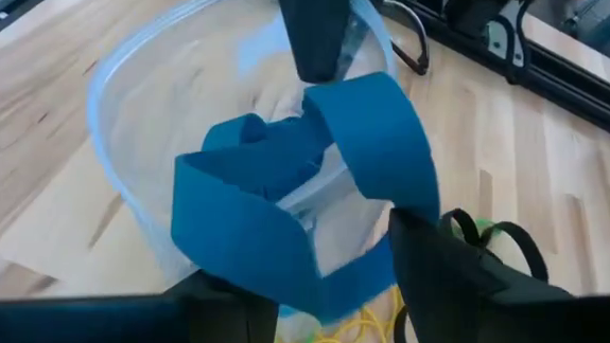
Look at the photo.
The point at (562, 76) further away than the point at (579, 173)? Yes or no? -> Yes
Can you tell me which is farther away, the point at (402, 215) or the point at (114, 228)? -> point at (114, 228)
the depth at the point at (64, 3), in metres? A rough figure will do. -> 0.28
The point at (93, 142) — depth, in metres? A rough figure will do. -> 0.23
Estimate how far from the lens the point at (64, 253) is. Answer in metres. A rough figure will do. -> 0.20
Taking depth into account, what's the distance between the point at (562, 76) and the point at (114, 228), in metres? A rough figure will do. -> 0.54
